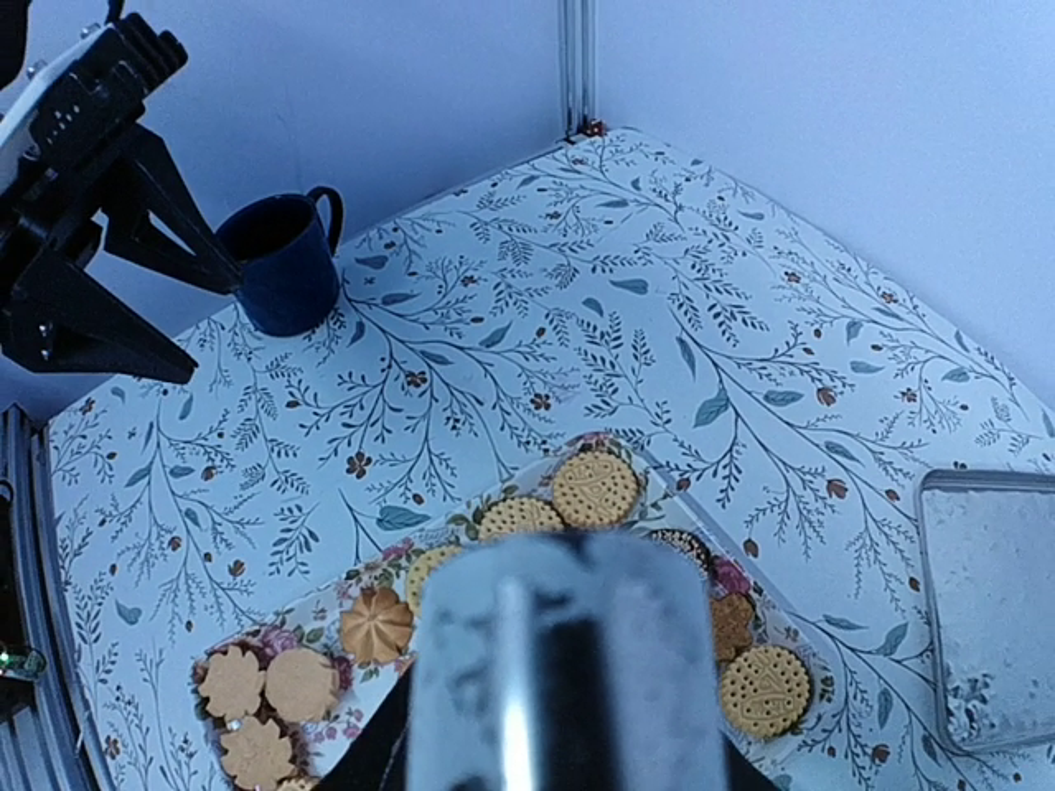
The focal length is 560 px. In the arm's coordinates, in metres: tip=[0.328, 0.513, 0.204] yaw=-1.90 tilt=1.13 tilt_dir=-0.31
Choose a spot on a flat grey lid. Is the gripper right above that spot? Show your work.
Flat grey lid: at (989, 612)
Going straight down, the gripper lands at: (556, 744)
Error right in the picture ≈ 0.271 m
Error up in the picture ≈ 0.029 m
Picture right, in the arm's axes = (cos(yaw), sin(yaw)) = (cos(-1.90), sin(-1.90)) = (-0.323, -0.946)
Picture up, in the arm's axes = (-sin(yaw), cos(yaw)) = (0.946, -0.323)
Move = error right * picture right + error up * picture up = 0.271 * (-0.323, -0.946) + 0.029 * (0.946, -0.323) = (-0.060, -0.266) m
New position = tip + move = (0.328, 0.513) + (-0.060, -0.266) = (0.268, 0.247) m
Length of the move = sqrt((-0.060)^2 + (-0.266)^2) = 0.273 m
Lined up (within 0.02 m)? 0.273 >= 0.02, so no
